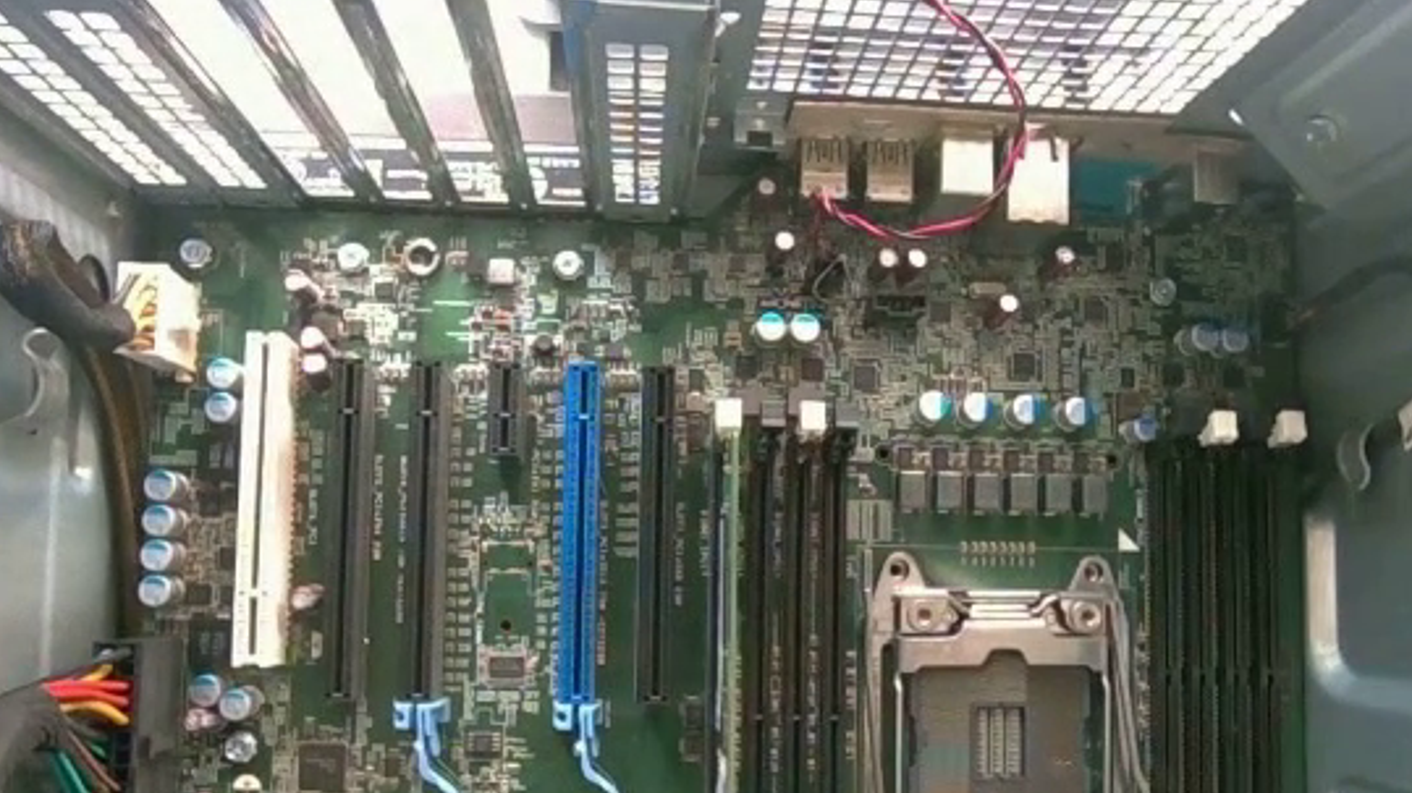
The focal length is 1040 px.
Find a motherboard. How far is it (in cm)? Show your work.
Location: (611, 563)
Opposite edges: (191, 668), (1281, 638)
Apparent size = sqrt((1281 - 191)^2 + (668 - 638)^2) = 1090 px
True size ≈ 29.9 cm
Depth = focal length * true size / apparent size = 1040 * 29.9 / 1090 = 28.5 cm
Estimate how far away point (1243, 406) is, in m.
0.298
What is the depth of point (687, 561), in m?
0.283
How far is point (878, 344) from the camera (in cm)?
29.1
